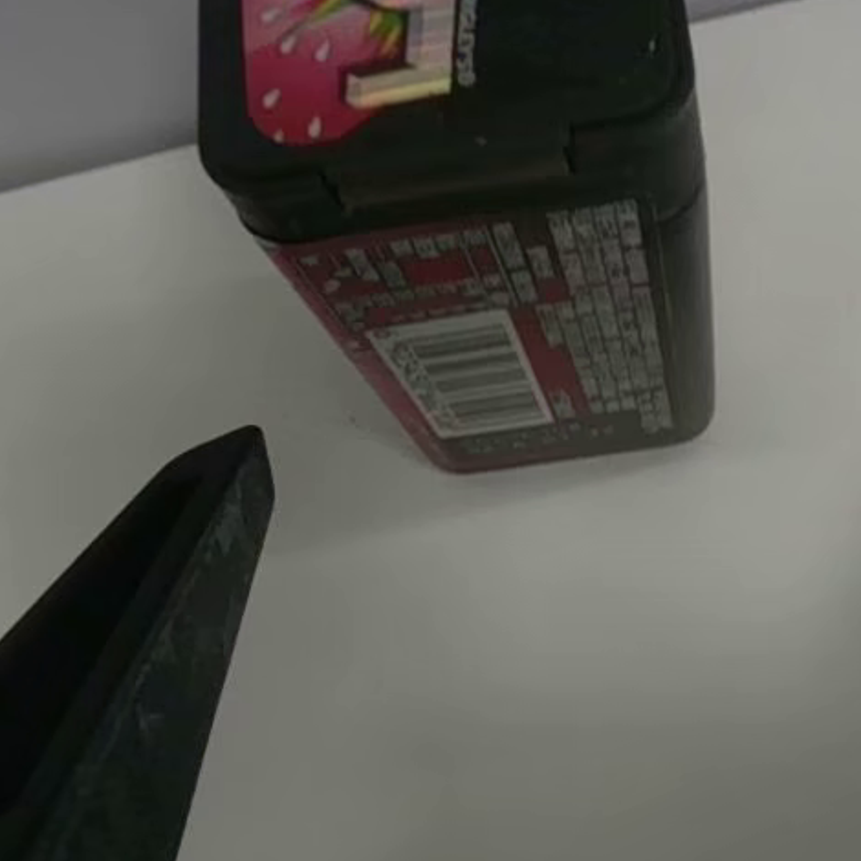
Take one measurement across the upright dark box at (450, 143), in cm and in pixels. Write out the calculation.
Physical size ≈ 4.2 cm
Edge pixels: (197, 154), (701, 133)
Apparent size = sqrt((701 - 197)^2 + (154 - 133)^2) = 504 px
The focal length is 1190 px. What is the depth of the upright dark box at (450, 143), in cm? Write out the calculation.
Depth = focal length * physical size / apparent size = 1190 * 4.2 / 504 = 9.9 cm
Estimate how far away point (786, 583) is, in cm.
17.1
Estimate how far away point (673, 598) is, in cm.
17.2
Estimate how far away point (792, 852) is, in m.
0.161
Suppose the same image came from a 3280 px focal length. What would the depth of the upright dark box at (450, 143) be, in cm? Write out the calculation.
Depth = focal length * physical size / apparent size = 3280 * 4.2 / 504 = 27.3 cm
